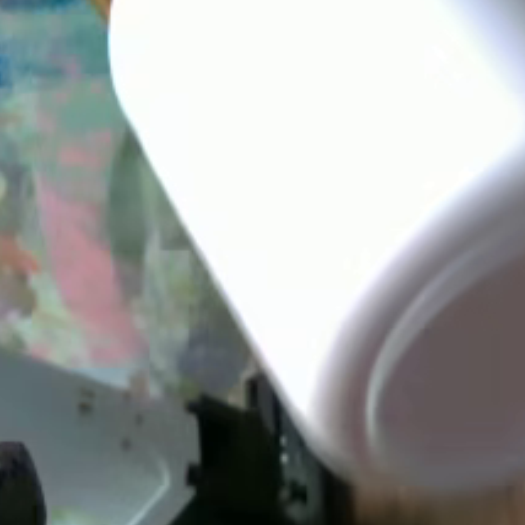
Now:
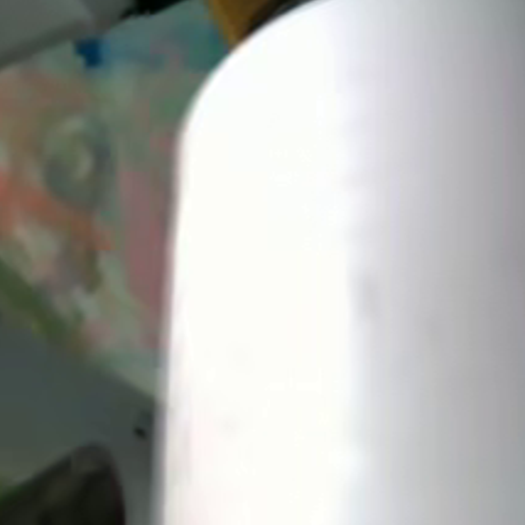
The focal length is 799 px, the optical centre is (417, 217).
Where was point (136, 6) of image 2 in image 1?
out of view
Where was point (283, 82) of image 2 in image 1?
moved
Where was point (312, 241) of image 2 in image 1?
moved
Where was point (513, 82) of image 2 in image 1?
moved
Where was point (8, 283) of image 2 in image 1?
out of view
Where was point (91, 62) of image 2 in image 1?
out of view
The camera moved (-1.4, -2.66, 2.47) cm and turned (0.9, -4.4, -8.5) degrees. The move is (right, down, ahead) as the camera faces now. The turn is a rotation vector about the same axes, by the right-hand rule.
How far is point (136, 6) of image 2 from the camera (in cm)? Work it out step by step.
In image 1: out of view, so can't triangulate
Estimated depth ≈ 23.6 cm
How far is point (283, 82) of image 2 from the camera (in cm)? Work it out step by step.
In image 1: it moved, so can't triangulate
Estimated depth ≈ 8.3 cm
